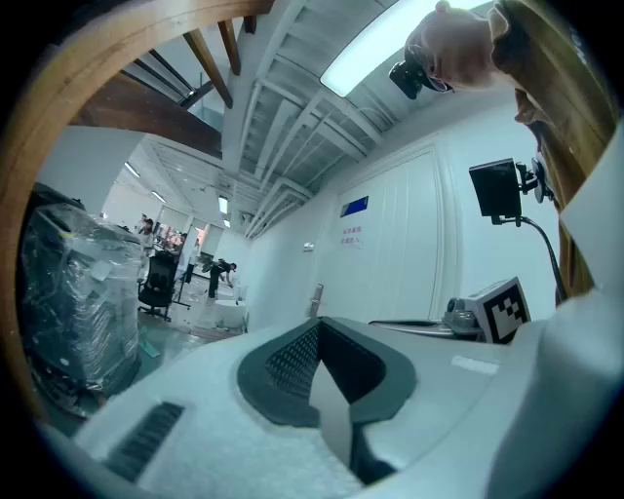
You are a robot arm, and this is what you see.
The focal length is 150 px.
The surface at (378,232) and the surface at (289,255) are 52 in apart.
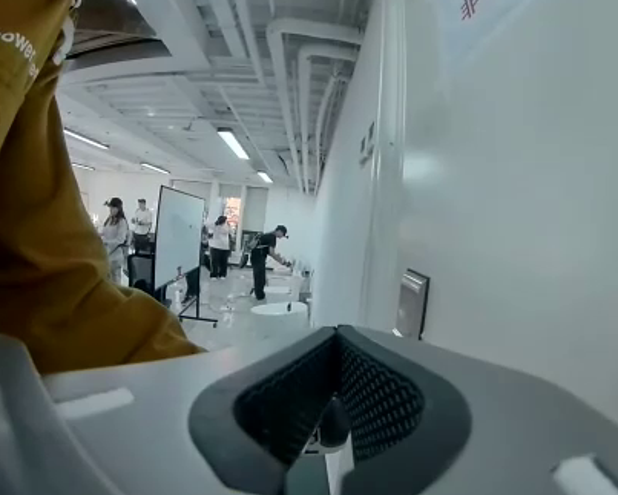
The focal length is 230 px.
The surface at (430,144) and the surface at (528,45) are 9 in apart.
